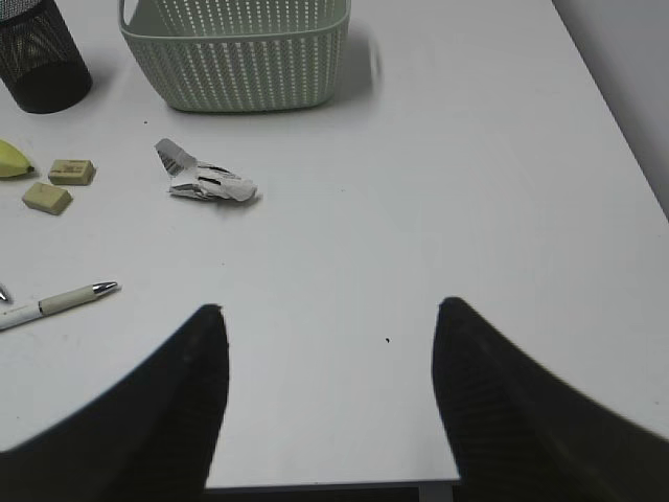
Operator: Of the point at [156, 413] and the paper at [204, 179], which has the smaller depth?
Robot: That would be the point at [156, 413].
